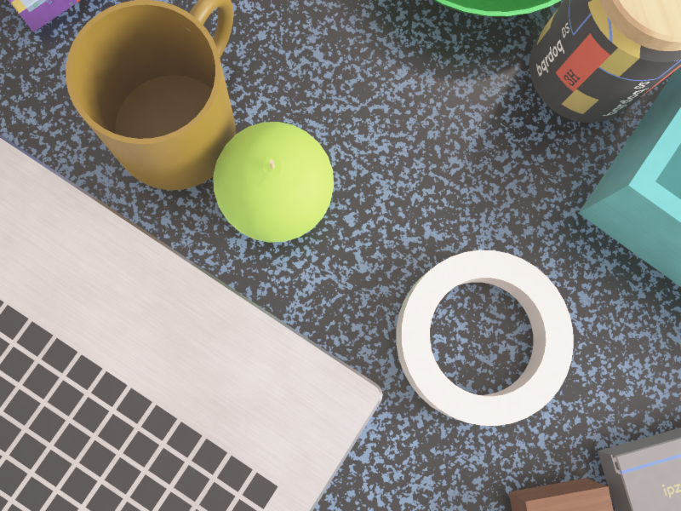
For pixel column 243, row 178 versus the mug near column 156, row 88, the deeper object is the mug near column 156, row 88.
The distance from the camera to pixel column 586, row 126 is 50.0 cm.
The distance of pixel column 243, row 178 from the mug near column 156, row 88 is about 12.1 cm.
